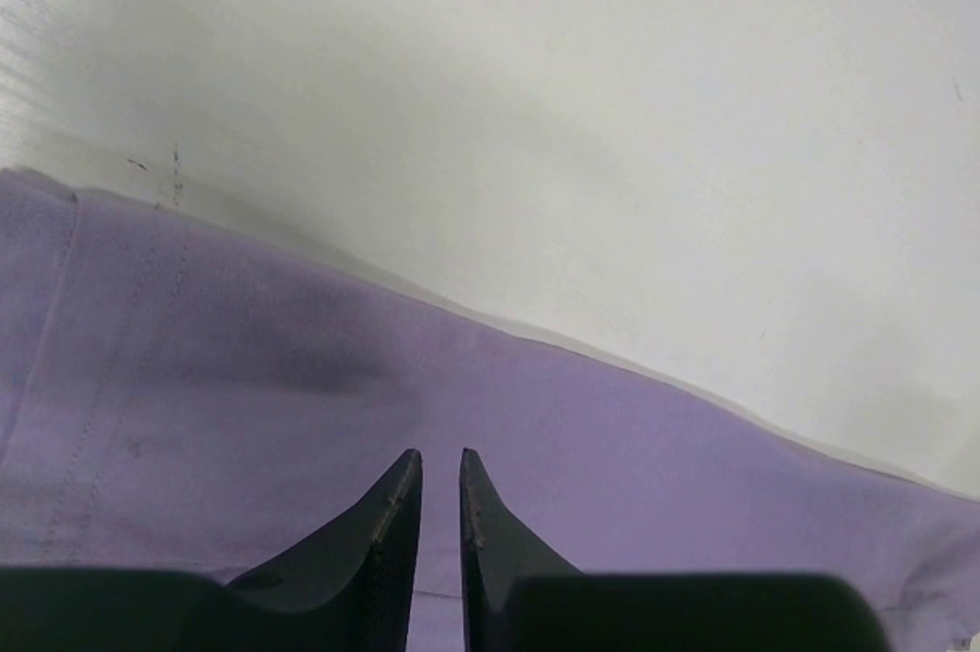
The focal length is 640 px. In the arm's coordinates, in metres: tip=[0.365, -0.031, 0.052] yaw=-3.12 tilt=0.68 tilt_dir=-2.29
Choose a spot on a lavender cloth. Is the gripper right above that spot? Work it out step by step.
Lavender cloth: pixel (178, 392)
Going straight down, the gripper lands at: (375, 400)
Offset right in the picture ~ -0.051 m
Offset up in the picture ~ 0.012 m
Picture right, in the arm's axes = (cos(yaw), sin(yaw)) = (cos(-3.12), sin(-3.12)) = (-1.000, -0.022)
Picture up, in the arm's axes = (-sin(yaw), cos(yaw)) = (0.022, -1.000)
Move = offset right * picture right + offset up * picture up = -0.051 * (-1.000, -0.022) + 0.012 * (0.022, -1.000) = (0.051, -0.011) m
New position = tip + move = (0.365, -0.031) + (0.051, -0.011) = (0.416, -0.042) m
Distance to move = sqrt(0.051**2 + (-0.011)**2) = 0.052 m
Lined up (within 0.02 m)? 0.052 >= 0.02, so no
